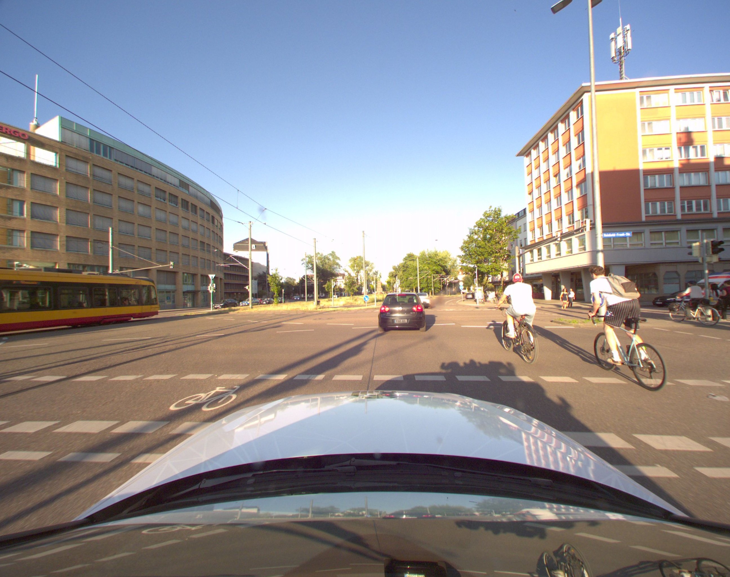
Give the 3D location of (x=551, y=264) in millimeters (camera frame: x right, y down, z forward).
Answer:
(23522, -2929, 35465)

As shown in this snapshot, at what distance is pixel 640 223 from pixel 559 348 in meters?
31.8

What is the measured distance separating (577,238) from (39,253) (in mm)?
63611

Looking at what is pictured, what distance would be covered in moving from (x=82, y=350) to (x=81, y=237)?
4279 cm

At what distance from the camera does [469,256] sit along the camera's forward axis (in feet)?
168

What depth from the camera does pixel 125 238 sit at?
41658 mm

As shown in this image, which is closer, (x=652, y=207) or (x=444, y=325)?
(x=444, y=325)

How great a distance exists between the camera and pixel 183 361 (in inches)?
252

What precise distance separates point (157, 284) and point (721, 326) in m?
32.5

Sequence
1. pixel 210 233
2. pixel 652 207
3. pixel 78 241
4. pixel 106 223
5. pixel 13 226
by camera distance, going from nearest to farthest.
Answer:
pixel 652 207, pixel 13 226, pixel 78 241, pixel 106 223, pixel 210 233

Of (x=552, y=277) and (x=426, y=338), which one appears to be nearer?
(x=426, y=338)

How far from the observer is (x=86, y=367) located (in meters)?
6.02

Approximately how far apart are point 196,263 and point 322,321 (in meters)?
53.9

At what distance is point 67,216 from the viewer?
3579cm

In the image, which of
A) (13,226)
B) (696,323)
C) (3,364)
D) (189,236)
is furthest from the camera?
(189,236)

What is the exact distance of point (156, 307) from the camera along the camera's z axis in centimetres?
2230

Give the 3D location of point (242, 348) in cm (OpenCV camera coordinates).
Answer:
(-363, 172, 776)

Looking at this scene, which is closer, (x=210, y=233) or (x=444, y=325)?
(x=444, y=325)

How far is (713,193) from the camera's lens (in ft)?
91.2

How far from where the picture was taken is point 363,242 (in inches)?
1706

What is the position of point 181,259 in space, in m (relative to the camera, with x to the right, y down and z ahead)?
(-35.88, -5.09, 51.93)

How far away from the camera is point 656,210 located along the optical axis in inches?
1121

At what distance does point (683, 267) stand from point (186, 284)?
2875 inches
